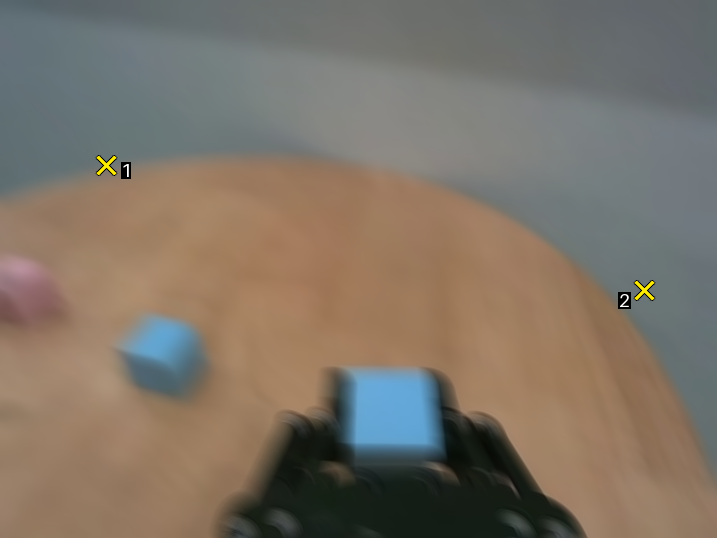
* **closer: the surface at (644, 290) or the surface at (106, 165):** The surface at (644, 290)
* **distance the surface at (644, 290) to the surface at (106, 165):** 79.0 centimetres
